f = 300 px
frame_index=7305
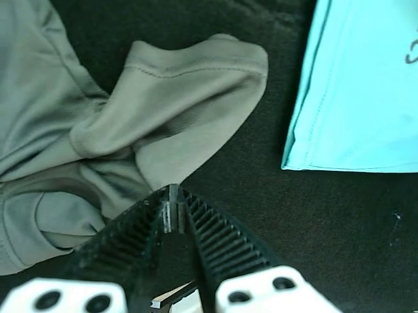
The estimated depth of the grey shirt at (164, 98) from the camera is sixteen centimetres.
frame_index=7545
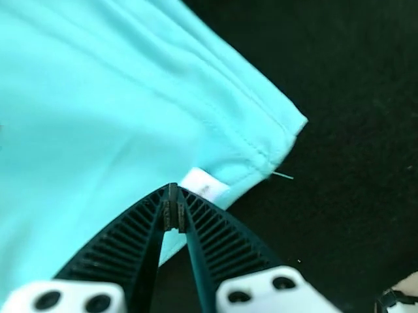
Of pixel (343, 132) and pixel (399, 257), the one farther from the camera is pixel (399, 257).
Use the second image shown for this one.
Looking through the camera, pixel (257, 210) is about fifteen centimetres away.
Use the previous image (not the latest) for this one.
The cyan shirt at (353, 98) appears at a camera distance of nineteen centimetres.
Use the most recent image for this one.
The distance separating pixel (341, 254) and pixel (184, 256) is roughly eight centimetres.
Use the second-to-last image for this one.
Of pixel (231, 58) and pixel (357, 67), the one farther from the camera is pixel (357, 67).
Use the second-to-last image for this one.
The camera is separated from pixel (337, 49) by seventeen centimetres.
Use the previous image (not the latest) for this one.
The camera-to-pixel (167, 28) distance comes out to seventeen centimetres.
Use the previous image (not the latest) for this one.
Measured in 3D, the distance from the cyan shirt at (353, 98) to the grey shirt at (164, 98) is twelve centimetres.
